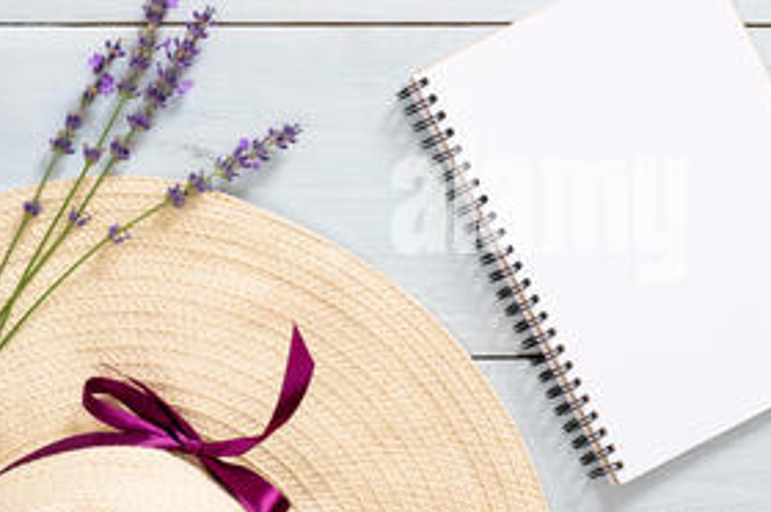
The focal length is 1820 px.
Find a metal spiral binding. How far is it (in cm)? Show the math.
Position in the image: (510, 282)
Endpoints: (411, 81), (615, 480)
Size in the image = √((615 - 411)² + (480 - 81)²) = 448 px
Real size ≈ 20.7 cm
Depth = focal length × real size / size in the image = 1820 × 20.7 / 448 = 84.1 cm
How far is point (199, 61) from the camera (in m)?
0.842
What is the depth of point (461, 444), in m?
0.828
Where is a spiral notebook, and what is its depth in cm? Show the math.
Position in the image: (648, 213)
Endpoints: (543, 9), (747, 417)
Size in the image = √((747 - 543)² + (417 - 9)²) = 456 px
Real size ≈ 21.0 cm
Depth = focal length × real size / size in the image = 1820 × 21.0 / 456 = 83.8 cm
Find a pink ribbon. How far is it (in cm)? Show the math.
Position in the image: (183, 439)
Endpoints: (83, 403), (287, 499)
Size in the image = √((287 - 83)² + (499 - 403)²) = 225 px
Real size ≈ 9.9 cm
Depth = focal length × real size / size in the image = 1820 × 9.9 / 225 = 80.1 cm
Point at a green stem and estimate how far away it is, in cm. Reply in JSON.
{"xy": [1, 271], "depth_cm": 81.3}
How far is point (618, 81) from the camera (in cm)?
83.8
